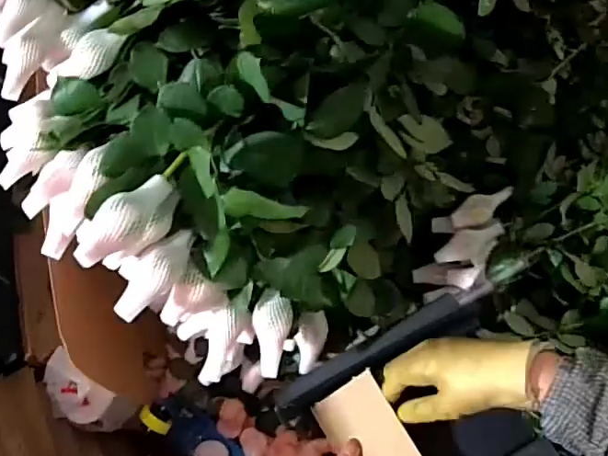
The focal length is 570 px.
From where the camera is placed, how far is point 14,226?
2.264ft

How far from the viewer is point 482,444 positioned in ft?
1.719

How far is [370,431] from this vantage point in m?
0.541

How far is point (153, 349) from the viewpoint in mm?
759

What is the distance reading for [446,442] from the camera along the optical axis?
0.549m

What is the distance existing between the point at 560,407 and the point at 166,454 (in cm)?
55.0

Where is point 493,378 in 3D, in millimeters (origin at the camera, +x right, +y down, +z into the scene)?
(155, 124, 436)

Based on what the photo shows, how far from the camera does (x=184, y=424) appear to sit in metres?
0.748

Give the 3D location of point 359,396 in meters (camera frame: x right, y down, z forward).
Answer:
(0.054, 0.170, 0.554)

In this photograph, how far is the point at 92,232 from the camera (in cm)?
38.3

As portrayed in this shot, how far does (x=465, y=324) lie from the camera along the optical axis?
570mm

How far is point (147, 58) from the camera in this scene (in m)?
0.414

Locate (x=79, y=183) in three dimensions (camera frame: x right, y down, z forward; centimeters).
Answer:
(-17.4, -3.8, 41.2)
